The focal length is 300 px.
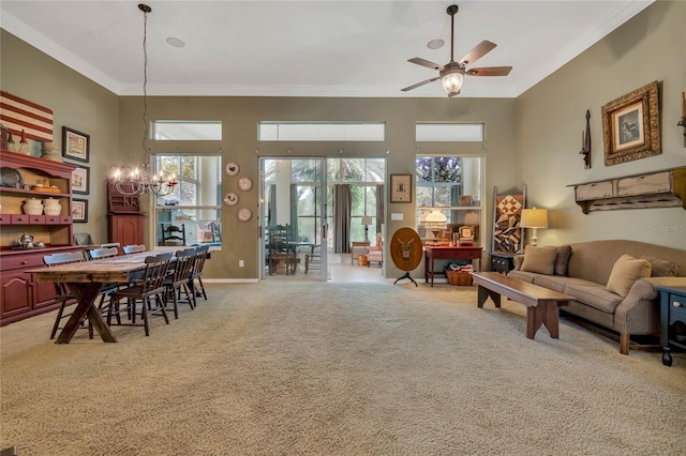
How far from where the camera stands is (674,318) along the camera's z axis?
93.3 inches

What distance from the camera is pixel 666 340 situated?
2436 millimetres

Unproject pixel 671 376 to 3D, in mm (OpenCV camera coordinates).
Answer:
(2493, 1126, 2252)

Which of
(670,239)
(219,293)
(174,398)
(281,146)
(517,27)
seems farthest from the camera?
(281,146)

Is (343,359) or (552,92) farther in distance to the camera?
(552,92)

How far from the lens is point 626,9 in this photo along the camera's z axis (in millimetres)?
3461

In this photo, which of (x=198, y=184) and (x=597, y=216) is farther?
(x=198, y=184)

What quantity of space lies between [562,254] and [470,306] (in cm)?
147

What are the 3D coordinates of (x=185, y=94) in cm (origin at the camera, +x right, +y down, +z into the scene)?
(-302, -257, 571)

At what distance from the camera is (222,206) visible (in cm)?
582

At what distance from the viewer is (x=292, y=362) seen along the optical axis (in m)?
2.47

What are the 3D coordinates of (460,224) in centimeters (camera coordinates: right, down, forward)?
(236, -8, 596)

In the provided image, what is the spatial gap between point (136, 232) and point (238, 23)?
4166 millimetres

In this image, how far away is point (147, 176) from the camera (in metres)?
3.83

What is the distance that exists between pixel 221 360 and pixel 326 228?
144 inches

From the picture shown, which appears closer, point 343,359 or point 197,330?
point 343,359

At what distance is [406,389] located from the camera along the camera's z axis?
6.77 feet

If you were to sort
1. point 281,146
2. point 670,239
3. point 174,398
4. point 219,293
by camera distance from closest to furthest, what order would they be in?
point 174,398 → point 670,239 → point 219,293 → point 281,146

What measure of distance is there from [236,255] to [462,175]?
15.7 ft

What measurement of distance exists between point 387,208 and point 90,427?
4977 mm

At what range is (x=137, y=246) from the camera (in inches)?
176

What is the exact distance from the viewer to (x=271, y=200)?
5.97 meters

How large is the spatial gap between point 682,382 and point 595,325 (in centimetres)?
112
